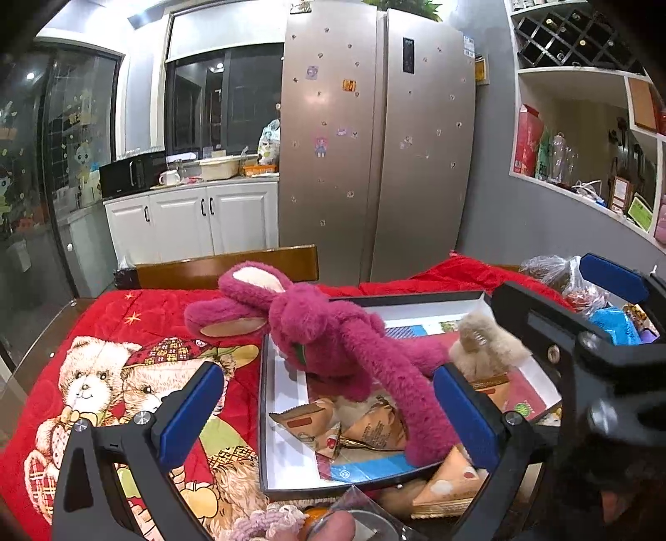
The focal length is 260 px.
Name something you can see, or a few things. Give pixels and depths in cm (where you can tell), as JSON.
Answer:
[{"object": "long magenta plush rabbit", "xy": [333, 337], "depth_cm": 18.4}, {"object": "red teddy-bear blanket", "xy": [104, 374]}, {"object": "blue packet", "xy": [612, 324]}, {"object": "shallow box", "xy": [283, 449], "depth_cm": 17.5}]

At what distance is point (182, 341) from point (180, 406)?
0.24 m

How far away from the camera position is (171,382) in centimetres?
22.3

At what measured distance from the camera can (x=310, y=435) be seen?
0.540 ft

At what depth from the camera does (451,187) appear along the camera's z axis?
1.06 meters

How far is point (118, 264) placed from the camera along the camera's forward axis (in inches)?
59.68

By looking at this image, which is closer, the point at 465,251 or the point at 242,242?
the point at 465,251

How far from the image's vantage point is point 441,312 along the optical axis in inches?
13.07

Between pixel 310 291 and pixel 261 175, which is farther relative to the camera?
pixel 261 175

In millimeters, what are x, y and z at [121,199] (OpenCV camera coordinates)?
(-1405, -599, 1246)

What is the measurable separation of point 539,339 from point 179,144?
7.404 ft

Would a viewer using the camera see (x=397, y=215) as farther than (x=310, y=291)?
Yes

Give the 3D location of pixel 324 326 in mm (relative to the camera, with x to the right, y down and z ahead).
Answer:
(-2, 25, 160)

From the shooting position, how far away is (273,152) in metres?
1.39

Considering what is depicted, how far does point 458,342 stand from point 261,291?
211 mm

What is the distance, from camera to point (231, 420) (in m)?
0.20

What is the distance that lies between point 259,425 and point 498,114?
4.433 ft

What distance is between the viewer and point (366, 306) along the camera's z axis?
315mm
